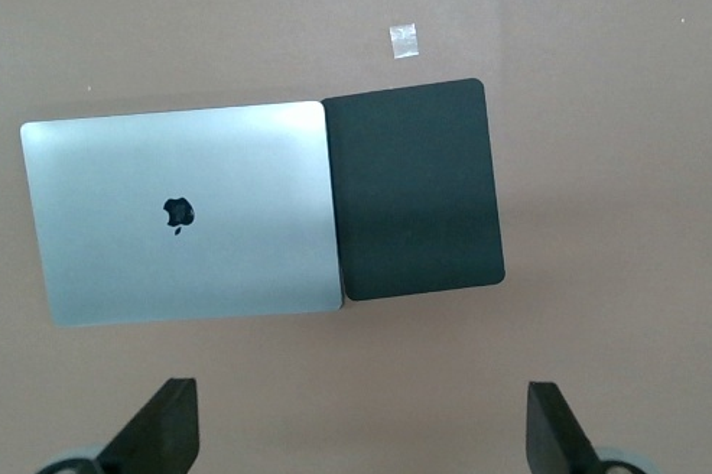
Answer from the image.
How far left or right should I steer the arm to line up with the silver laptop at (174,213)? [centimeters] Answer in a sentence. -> The horizontal offset in the image from the tool tip to the silver laptop at (174,213) is 21.1 cm to the left.
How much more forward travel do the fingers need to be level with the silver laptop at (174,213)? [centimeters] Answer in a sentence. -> For the fingertips to be even with the silver laptop at (174,213), the arm must advance 38.4 cm.
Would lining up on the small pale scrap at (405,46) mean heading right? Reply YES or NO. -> YES
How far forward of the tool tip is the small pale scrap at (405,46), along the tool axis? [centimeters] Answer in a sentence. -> Along where the gripper points, the separation between its tips and the small pale scrap at (405,46) is 38.7 cm.
